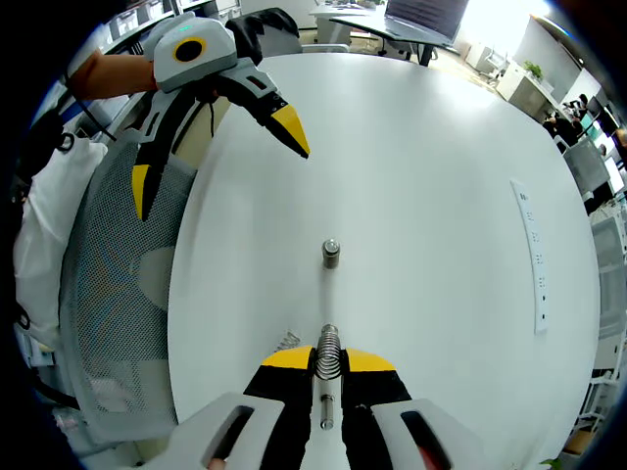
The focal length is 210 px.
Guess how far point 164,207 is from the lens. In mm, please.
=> 244 mm, roughly.
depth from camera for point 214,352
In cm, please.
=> The camera is 19.8 cm from point 214,352.
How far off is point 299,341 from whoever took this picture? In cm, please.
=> Estimated at 20.4 cm.
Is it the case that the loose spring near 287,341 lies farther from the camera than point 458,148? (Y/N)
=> N
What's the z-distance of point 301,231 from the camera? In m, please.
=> Roughly 0.238 m from the viewpoint.
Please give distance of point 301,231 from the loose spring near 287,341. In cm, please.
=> It comes to 12.3 cm.
